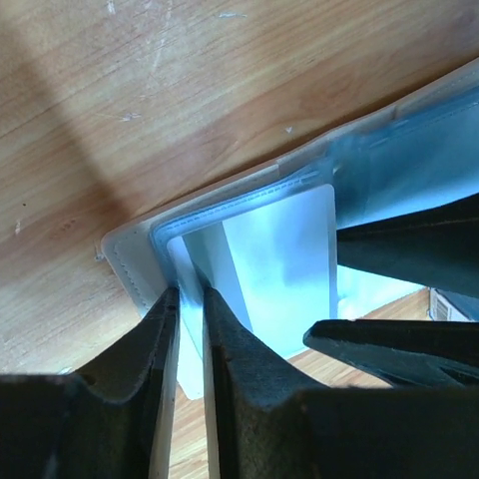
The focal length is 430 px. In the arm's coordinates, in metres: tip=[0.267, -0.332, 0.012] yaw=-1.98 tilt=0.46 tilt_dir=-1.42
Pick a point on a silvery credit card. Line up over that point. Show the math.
Silvery credit card: pixel (282, 258)
Where the gripper would land: (183, 284)
Gap right in the picture ≈ 0.032 m
Gap up in the picture ≈ 0.011 m
Picture right, in the arm's axes = (cos(yaw), sin(yaw)) = (cos(-1.98), sin(-1.98)) = (-0.398, -0.917)
Picture up, in the arm's axes = (-sin(yaw), cos(yaw)) = (0.917, -0.398)
Move = gap right × picture right + gap up × picture up = 0.032 × (-0.398, -0.917) + 0.011 × (0.917, -0.398) = (-0.003, -0.034) m
Goal = tip + move = (0.267, -0.332) + (-0.003, -0.034) = (0.264, -0.366) m
Distance to move = √((-0.003)² + (-0.034)²) = 0.034 m
Lined up to begin with (within 0.02 m)? 0.034 ≥ 0.02, so no
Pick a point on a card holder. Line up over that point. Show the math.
Card holder: pixel (126, 254)
Where the gripper would land: (183, 284)
Gap right in the picture ≈ -0.019 m
Gap up in the picture ≈ 0.021 m
Picture right, in the arm's axes = (cos(yaw), sin(yaw)) = (cos(-1.98), sin(-1.98)) = (-0.398, -0.917)
Picture up, in the arm's axes = (-sin(yaw), cos(yaw)) = (0.917, -0.398)
Move = gap right × picture right + gap up × picture up = -0.019 × (-0.398, -0.917) + 0.021 × (0.917, -0.398) = (0.027, 0.009) m
Goal = tip + move = (0.267, -0.332) + (0.027, 0.009) = (0.294, -0.323) m
Distance to move = √(0.027² + 0.009²) = 0.028 m
Lined up to begin with (within 0.02 m)? 0.028 ≥ 0.02, so no
